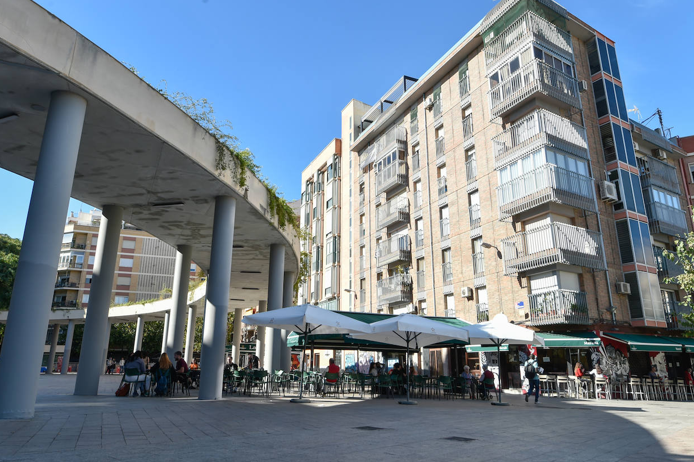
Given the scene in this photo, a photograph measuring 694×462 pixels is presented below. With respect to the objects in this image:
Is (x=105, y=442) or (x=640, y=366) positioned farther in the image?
(x=640, y=366)

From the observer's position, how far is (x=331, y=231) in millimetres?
43558

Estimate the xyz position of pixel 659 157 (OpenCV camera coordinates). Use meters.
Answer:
(20.18, -4.75, 30.39)

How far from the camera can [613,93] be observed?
27.4m

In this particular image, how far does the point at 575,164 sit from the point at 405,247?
1215 cm

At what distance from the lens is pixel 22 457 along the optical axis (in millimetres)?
5019

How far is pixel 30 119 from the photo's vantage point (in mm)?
10122

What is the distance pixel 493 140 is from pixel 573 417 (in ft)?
57.2

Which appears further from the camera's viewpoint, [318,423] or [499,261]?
[499,261]

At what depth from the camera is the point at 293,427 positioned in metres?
8.22

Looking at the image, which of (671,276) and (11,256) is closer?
(671,276)

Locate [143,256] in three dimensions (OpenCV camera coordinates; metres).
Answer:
(-29.53, 3.66, 69.59)

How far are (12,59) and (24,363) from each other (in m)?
5.08

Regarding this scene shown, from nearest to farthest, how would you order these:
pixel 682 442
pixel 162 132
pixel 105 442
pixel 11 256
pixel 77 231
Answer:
pixel 105 442, pixel 682 442, pixel 162 132, pixel 11 256, pixel 77 231

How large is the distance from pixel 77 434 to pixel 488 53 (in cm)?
2719

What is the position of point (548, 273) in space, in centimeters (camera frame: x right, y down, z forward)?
(960, 203, 2257)

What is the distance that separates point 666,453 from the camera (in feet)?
21.3

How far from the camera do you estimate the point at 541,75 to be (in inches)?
947

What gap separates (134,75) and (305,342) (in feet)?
28.4

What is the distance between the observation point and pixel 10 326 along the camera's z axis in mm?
8028

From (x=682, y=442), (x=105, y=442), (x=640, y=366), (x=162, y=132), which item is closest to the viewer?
(x=105, y=442)

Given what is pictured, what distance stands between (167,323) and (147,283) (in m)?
36.6

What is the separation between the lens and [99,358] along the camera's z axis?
570 inches
